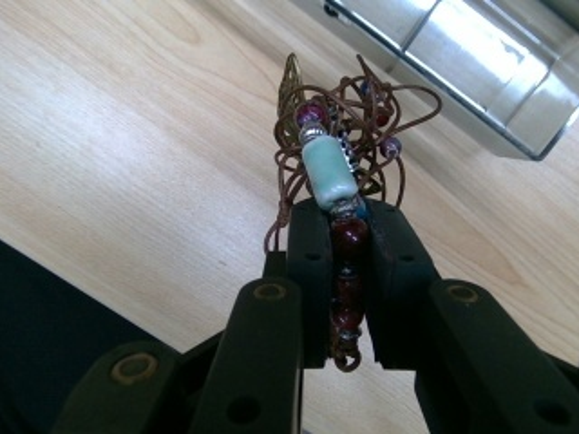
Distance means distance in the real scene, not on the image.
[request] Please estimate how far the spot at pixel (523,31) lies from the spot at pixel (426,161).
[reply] roughly 2.8 inches
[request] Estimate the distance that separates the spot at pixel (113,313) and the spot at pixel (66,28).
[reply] It comes to 5.4 inches.
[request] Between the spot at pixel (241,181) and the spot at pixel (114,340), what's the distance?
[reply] Just about 4.2 inches.
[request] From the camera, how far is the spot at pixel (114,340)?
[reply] Around 8.2 inches.
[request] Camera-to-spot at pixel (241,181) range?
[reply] Its depth is about 7.4 inches.
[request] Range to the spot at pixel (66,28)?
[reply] I'd estimate 7.1 inches.
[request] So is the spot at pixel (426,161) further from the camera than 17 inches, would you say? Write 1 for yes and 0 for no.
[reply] 0
